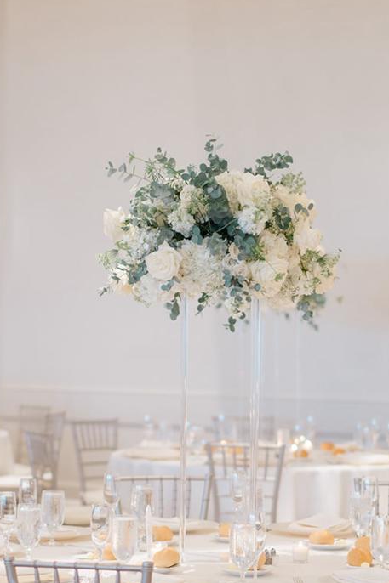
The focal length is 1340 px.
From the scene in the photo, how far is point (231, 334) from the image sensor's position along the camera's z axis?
30.9 feet

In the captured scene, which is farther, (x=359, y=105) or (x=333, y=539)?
(x=359, y=105)

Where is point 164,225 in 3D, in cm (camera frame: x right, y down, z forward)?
(-9, -20, 415)

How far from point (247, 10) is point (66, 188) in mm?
1879

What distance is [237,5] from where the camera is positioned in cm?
951

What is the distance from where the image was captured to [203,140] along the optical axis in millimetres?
9628

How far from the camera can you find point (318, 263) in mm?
4280

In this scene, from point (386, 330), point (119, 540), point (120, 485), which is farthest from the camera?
point (386, 330)

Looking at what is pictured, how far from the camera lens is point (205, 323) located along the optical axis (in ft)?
31.2

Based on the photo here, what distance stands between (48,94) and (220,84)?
1433 millimetres

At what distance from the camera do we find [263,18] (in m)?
9.42

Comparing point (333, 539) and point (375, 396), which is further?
point (375, 396)

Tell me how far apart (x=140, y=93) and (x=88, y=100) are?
44 cm

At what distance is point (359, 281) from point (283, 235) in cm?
497

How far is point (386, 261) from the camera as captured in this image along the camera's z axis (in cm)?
897

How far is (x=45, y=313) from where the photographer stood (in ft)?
33.3

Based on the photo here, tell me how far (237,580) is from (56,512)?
71cm

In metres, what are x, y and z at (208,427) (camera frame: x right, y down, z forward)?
(0.09, 0.95, 9.31)

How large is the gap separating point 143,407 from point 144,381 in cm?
19

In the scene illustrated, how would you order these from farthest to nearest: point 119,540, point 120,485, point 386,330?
point 386,330 > point 120,485 > point 119,540

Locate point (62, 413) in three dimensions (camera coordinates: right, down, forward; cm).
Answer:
(-92, 85, 935)

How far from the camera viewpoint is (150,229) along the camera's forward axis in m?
4.15
